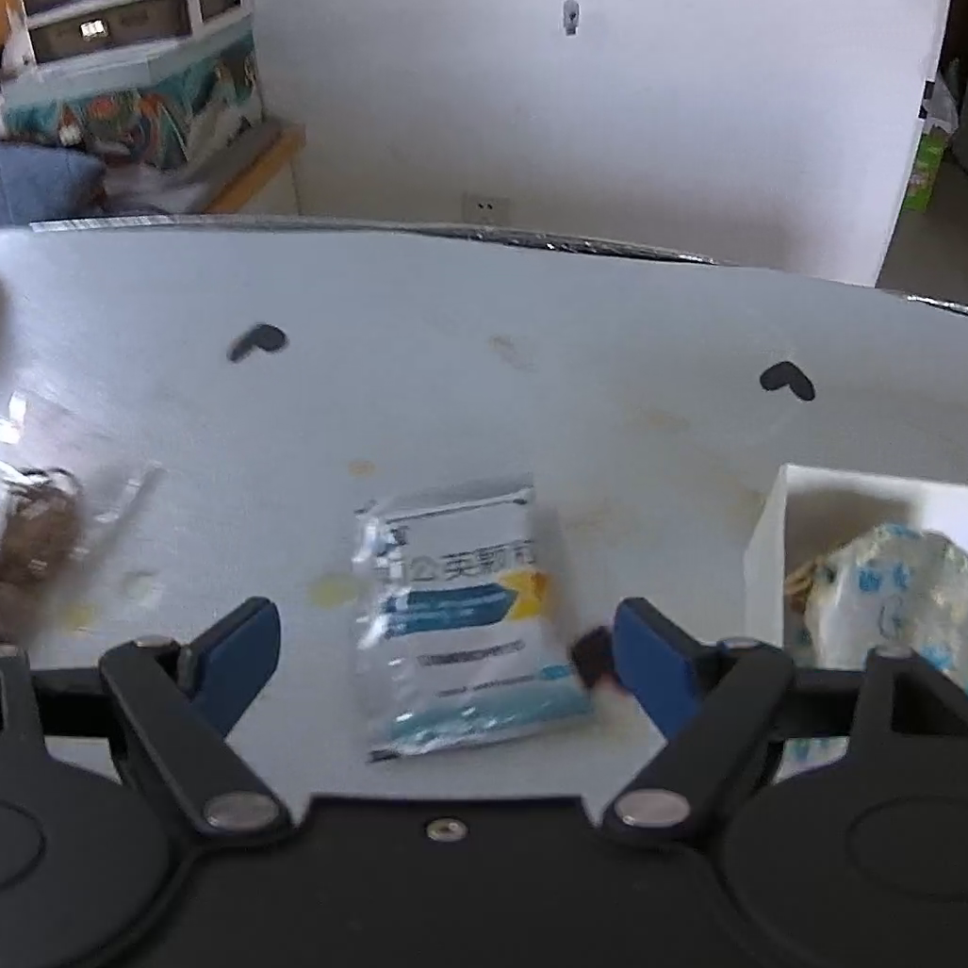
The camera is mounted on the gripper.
### What's the blue-white packet at [461, 655]'s width?
6.6 cm

